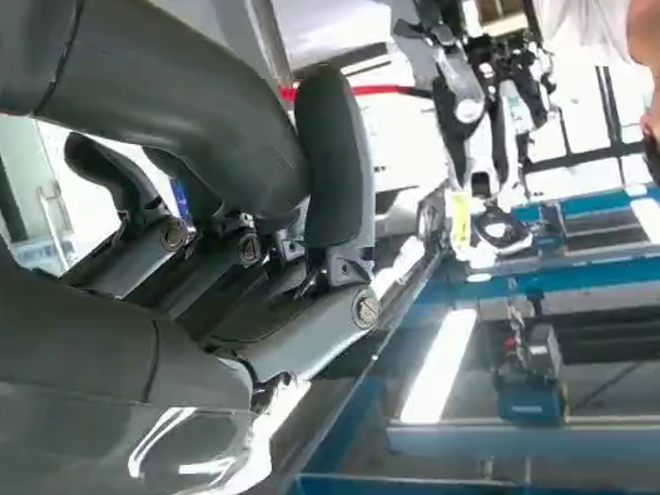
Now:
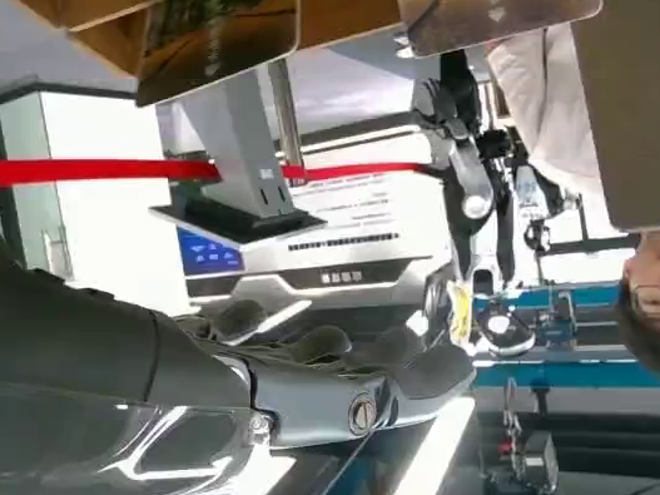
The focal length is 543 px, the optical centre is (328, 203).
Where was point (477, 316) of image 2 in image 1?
[476, 220]
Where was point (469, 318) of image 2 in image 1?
[467, 224]
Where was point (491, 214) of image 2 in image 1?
[483, 118]
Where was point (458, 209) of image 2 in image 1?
[451, 115]
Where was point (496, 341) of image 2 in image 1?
[495, 243]
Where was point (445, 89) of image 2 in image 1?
out of view
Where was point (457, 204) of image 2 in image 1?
[449, 111]
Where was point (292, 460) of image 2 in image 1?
[308, 384]
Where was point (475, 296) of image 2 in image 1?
[473, 200]
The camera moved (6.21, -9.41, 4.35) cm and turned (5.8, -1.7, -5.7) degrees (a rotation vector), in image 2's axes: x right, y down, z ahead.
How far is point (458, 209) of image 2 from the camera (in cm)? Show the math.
Match in image 1: (451, 115)
Lens distortion: small
With the camera's turn undone = (451, 115) rotated by (-5.8, 1.7, 5.7) degrees = (472, 184)
Disparity in y = 184 - 209 = -25 px
Pixels from centre = 184 - 203 = -19 px
Depth = (focal length × move down - pixels from centre × move ahead) / disparity = (543 × (-9.41) - (-19) × 4.35) / (-25) = (-5109.63 - (-82.65)) / (-25) = -5026.98 / (-25) = 201.1 cm
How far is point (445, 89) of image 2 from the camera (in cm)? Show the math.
Match in image 1: out of view, so can't triangulate
Depth ≈ 201.7 cm
